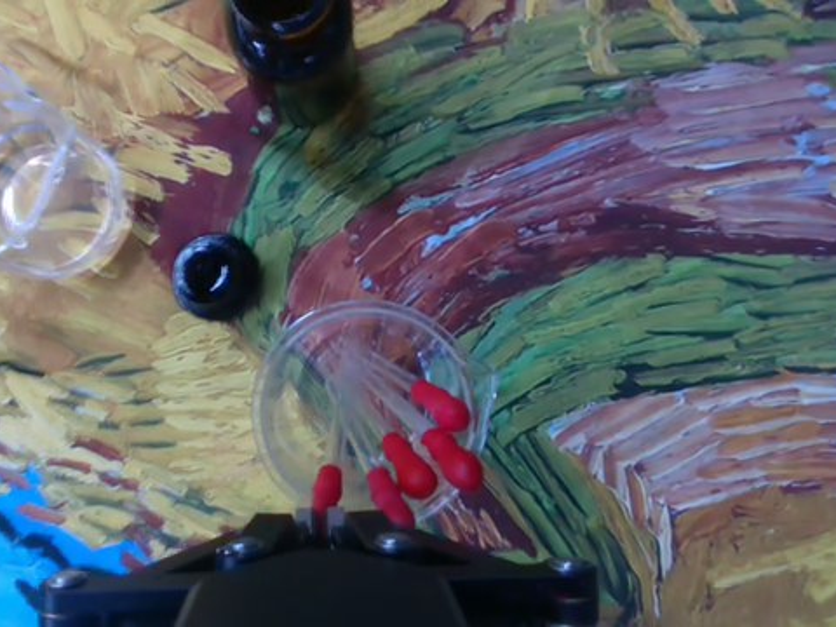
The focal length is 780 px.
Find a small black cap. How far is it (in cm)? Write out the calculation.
Position in the image: (216, 279)
Endpoints: (173, 277), (258, 277)
Size in the image = 258 - 173 = 85 px
Real size ≈ 4.2 cm
Depth = focal length · real size / size in the image = 780 · 4.2 / 85 = 38.5 cm
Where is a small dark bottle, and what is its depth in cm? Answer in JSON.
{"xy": [289, 35], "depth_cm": 30.5}
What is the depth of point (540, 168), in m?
0.397
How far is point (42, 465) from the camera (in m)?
0.401
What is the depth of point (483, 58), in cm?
40.0
